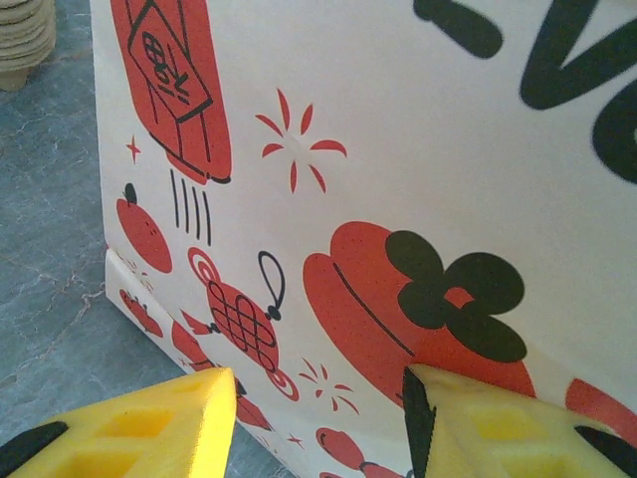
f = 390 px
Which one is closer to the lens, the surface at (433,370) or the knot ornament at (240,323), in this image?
surface at (433,370)

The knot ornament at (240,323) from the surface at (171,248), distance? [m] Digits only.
0.040

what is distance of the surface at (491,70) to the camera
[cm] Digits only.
5.6

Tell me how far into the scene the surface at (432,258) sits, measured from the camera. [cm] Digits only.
7.6

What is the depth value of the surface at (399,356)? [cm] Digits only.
9.6

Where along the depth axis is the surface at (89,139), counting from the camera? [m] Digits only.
0.298

